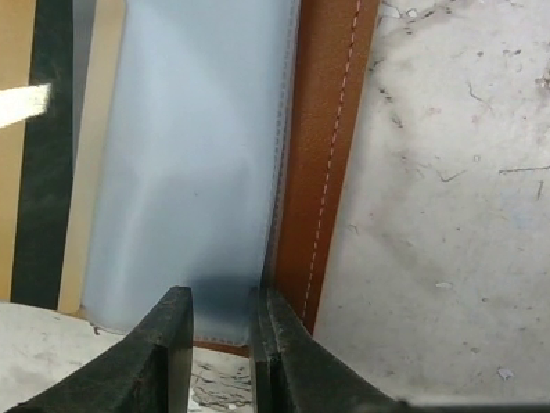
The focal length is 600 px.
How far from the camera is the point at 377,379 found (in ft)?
0.512

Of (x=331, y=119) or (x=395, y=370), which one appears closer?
(x=331, y=119)

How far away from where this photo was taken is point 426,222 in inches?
5.38

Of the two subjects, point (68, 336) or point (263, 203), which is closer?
point (263, 203)

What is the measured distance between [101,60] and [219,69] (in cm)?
2.6

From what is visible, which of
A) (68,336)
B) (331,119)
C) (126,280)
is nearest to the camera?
(331,119)

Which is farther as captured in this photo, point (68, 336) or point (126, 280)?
point (68, 336)

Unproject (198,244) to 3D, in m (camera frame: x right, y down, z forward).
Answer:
(-0.019, 0.009, 0.145)

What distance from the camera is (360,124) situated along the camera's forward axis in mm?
131

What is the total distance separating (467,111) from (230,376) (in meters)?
0.095

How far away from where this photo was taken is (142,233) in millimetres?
146

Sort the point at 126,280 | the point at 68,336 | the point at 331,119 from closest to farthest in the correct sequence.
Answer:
the point at 331,119 → the point at 126,280 → the point at 68,336

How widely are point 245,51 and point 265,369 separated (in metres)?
0.066

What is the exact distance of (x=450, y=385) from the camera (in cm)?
15.2

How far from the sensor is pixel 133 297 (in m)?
0.154

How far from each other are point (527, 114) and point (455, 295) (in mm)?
45

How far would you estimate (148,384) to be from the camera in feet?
0.282

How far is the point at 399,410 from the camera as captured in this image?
0.111 feet

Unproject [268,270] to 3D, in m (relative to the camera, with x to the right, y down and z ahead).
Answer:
(-0.002, 0.016, 0.145)

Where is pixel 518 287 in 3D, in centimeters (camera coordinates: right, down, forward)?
(5.5, 1.8, 13.8)

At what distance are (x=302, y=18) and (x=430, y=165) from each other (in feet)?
0.135

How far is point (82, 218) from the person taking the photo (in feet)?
0.476

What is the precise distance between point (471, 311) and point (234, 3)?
0.288 feet
